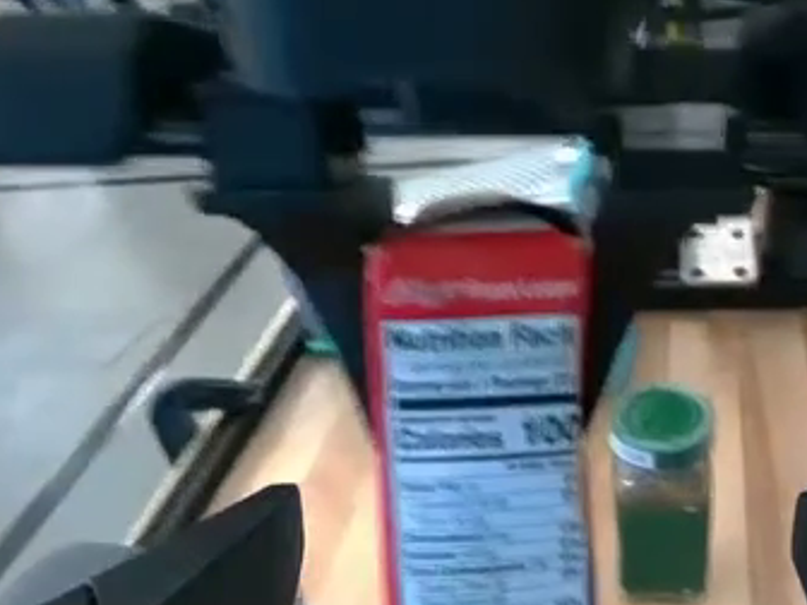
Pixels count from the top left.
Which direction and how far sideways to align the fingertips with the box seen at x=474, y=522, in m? left by 0.011
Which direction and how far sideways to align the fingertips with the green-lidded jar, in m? right by 0.067
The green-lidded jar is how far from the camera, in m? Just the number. 0.329
